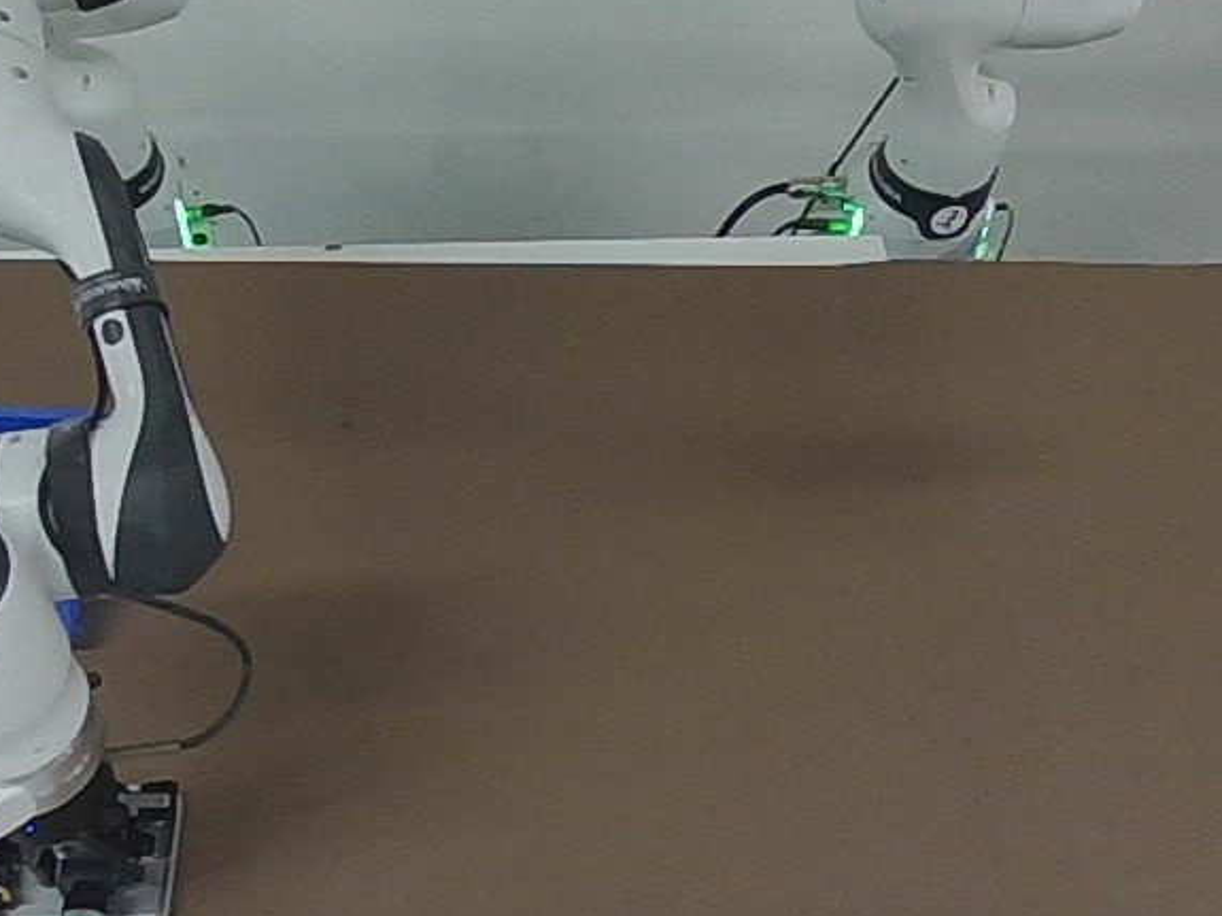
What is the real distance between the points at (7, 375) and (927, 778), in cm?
83.8
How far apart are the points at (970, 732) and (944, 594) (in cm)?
11.8
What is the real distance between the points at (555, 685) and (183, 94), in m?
1.20
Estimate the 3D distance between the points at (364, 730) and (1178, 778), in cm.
59.0
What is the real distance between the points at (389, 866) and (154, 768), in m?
0.19
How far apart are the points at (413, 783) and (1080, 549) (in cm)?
56.8
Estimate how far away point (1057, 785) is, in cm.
93.9
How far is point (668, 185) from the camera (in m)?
1.98
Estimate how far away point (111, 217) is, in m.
0.71
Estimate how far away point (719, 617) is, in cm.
102.0
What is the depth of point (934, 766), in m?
0.95
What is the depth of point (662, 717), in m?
0.97
